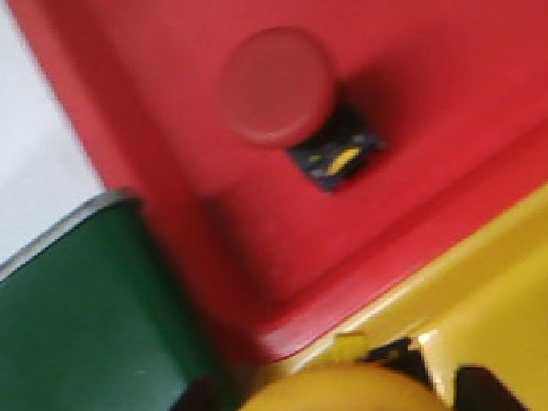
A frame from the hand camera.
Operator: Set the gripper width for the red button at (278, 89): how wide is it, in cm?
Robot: 3.6 cm
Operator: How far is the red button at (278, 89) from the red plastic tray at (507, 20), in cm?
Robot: 11.2 cm
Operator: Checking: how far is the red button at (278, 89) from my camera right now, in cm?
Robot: 23.0 cm
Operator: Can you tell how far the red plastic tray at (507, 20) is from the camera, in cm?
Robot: 29.3 cm
